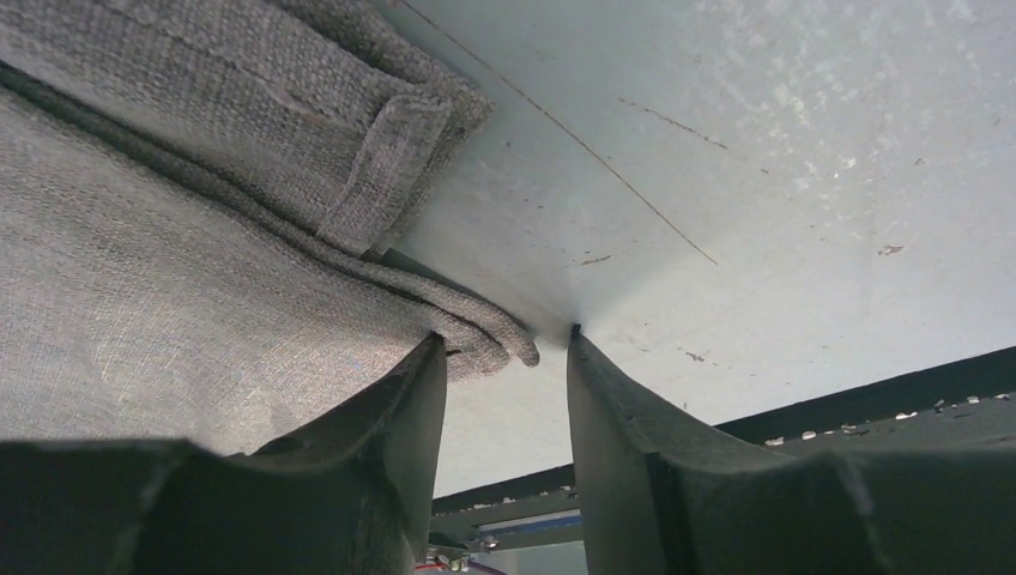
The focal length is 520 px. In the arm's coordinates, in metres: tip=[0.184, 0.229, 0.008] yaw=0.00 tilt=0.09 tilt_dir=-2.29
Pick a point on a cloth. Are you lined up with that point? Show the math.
Cloth: at (230, 140)
Spot straight below the gripper: (506, 346)
Offset right in the image ≈ -0.044 m
Offset up in the image ≈ 0.077 m
Image right, in the arm's axes = (cos(yaw), sin(yaw)) = (cos(0.00), sin(0.00)) = (1.000, 0.000)
Image up, in the arm's axes = (-sin(yaw), cos(yaw)) = (0.000, 1.000)
Move = offset right * image right + offset up * image up = -0.044 * (1.000, 0.000) + 0.077 * (0.000, 1.000) = (-0.044, 0.077) m
Target = tip + move = (0.184, 0.229) + (-0.044, 0.077) = (0.140, 0.306) m
Distance to move = sqrt((-0.044)^2 + 0.077^2) = 0.089 m
Lined up (within 0.02 m)? 0.089 >= 0.02, so no
